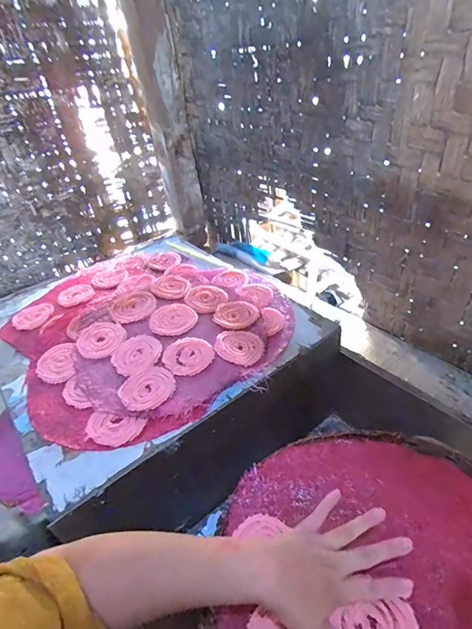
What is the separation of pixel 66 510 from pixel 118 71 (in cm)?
110.6

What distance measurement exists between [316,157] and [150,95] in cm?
57.0

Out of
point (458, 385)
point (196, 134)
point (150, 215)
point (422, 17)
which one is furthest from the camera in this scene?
point (150, 215)

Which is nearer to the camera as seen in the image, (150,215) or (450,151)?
(450,151)

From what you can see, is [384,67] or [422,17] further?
[384,67]

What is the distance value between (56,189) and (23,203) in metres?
0.100

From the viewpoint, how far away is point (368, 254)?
32.27 inches

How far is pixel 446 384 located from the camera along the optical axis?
0.717 m

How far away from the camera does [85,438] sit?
53.0cm

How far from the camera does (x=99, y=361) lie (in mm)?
652

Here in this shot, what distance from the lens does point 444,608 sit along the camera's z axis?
363 mm

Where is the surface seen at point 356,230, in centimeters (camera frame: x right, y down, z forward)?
(26.5, -18.6, 82.1)

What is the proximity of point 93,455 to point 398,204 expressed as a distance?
666 millimetres

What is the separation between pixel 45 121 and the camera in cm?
102.0

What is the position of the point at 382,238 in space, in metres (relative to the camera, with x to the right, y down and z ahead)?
(0.303, -0.156, 0.769)

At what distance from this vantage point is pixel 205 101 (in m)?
1.004

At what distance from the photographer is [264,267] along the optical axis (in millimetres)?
1197

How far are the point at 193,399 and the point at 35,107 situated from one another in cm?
93.4

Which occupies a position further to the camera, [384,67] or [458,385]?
[458,385]

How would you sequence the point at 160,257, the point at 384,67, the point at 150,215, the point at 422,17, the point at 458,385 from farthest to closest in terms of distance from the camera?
the point at 150,215 → the point at 160,257 → the point at 458,385 → the point at 384,67 → the point at 422,17

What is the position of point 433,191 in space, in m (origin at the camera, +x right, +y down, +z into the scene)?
(0.332, -0.207, 0.627)

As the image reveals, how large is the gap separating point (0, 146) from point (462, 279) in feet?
3.861

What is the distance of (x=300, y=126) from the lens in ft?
2.690
